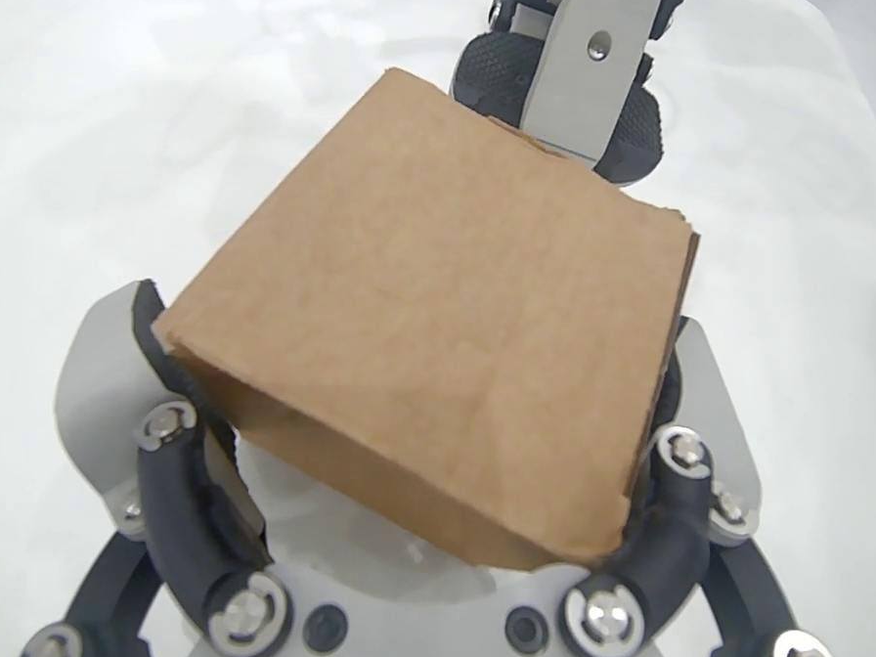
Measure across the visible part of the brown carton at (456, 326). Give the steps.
Physical size ≈ 8.3 cm
Edges: (249, 217), (649, 427)
Size in the image = √((649 - 249)² + (427 - 217)²) = 452 px
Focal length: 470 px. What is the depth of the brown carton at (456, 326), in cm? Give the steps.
Distance from the camera = focal length × physical size / size in the image = 470 × 8.3 / 452 = 8.6 cm
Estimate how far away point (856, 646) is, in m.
0.148
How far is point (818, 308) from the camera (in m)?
0.222
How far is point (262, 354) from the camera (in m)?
0.074
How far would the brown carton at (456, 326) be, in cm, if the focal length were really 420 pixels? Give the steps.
Distance from the camera = focal length × physical size / size in the image = 420 × 8.3 / 452 = 7.7 cm
